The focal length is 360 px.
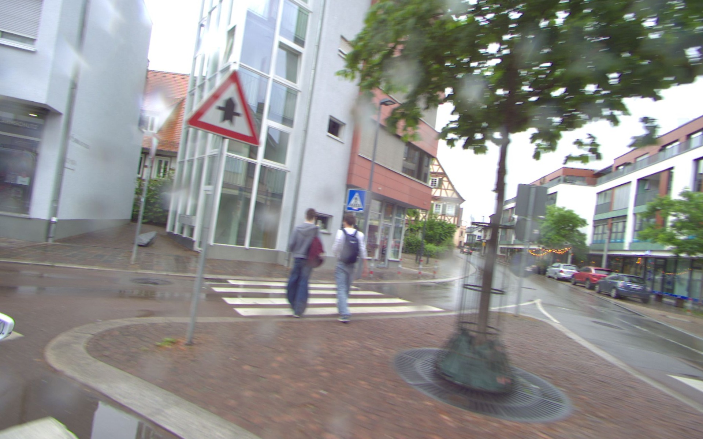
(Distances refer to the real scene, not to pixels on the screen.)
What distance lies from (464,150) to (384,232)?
1279 centimetres

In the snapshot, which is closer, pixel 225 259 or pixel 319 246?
pixel 319 246

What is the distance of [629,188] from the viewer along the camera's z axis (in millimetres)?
31619

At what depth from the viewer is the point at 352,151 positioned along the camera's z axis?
14604mm

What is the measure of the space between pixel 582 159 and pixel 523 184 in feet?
12.8

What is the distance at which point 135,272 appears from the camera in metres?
8.13

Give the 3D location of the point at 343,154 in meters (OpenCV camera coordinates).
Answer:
(-0.39, -2.86, 14.40)

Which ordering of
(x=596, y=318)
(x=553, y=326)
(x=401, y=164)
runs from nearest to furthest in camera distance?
(x=553, y=326) < (x=596, y=318) < (x=401, y=164)

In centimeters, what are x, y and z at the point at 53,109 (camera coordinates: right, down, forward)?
(-772, -298, 930)

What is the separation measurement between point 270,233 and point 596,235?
37.4 m

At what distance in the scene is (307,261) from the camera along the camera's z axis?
603 cm

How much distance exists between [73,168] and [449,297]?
12.1m

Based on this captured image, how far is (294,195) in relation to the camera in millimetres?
13029

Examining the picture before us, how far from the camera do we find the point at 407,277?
15.9 m

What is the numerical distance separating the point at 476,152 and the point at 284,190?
29.6ft

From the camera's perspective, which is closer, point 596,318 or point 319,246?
point 319,246

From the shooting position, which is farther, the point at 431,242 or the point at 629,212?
the point at 431,242

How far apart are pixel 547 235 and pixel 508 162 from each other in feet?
110

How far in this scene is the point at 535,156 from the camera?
6.00 meters

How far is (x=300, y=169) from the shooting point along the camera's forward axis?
510 inches

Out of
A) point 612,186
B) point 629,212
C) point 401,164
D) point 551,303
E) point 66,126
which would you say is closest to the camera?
point 66,126

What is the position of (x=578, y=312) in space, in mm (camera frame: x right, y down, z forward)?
(7352, 2624, 11803)

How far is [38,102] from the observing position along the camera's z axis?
8.81 m
